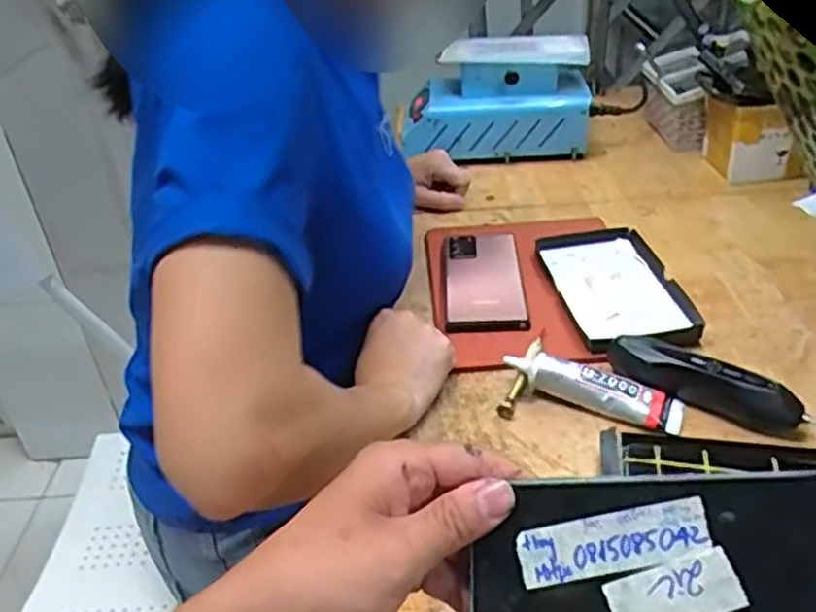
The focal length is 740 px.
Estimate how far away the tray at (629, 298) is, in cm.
70.9
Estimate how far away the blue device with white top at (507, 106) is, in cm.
97.0
